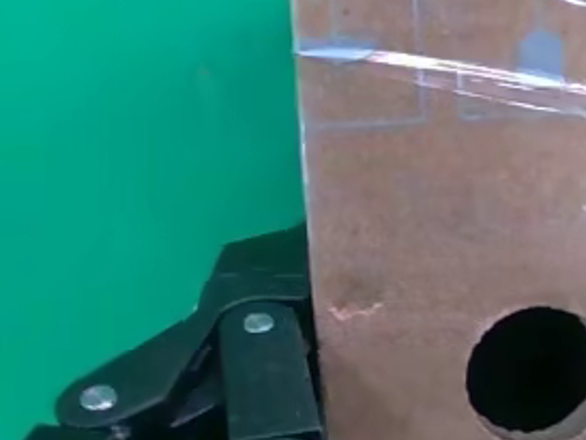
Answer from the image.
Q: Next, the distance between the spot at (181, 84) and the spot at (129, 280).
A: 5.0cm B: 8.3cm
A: B
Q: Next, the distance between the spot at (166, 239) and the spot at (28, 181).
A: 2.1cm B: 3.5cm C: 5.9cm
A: C
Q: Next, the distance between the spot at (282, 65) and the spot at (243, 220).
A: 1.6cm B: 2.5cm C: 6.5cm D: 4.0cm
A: C
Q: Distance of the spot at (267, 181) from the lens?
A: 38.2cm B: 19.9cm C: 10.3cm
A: A
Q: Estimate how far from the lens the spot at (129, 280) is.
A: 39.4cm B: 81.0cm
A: A
